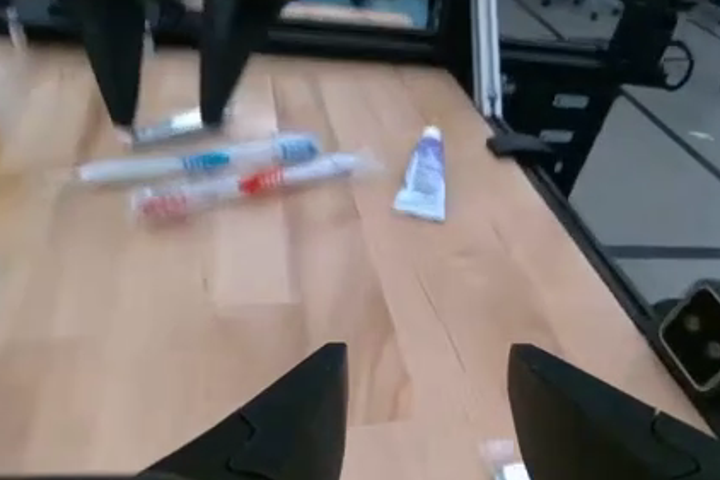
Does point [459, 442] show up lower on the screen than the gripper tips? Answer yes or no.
yes
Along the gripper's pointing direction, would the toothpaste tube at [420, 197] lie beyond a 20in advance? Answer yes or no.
no
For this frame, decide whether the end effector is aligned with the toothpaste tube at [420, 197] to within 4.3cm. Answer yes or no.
yes
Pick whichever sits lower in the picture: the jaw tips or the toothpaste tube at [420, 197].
the jaw tips
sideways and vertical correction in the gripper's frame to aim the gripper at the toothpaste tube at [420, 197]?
right: 0.6in; down: 1.0in
